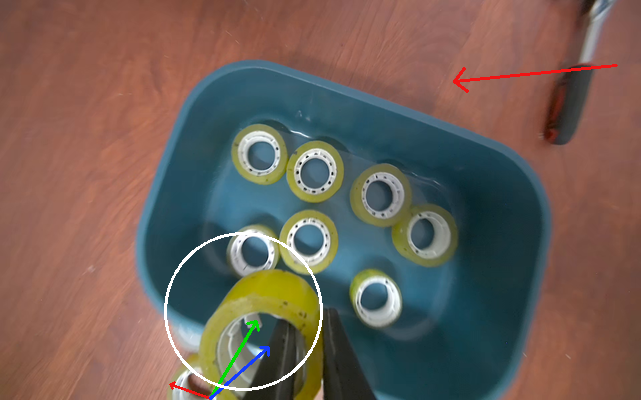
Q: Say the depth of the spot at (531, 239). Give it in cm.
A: 14.7 cm
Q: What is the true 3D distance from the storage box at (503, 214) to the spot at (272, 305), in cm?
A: 18.1 cm
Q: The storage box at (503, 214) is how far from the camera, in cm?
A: 16.7 cm
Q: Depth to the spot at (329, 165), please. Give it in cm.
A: 19.6 cm
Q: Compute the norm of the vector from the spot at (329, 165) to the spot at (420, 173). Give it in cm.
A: 8.4 cm
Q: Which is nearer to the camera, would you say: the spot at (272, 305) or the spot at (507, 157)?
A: the spot at (272, 305)
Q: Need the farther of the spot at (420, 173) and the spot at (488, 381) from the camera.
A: the spot at (420, 173)
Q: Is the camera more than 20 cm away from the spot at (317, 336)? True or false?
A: false
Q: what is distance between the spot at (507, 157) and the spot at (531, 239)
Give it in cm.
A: 5.3 cm
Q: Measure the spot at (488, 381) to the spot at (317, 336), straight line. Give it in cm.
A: 14.1 cm
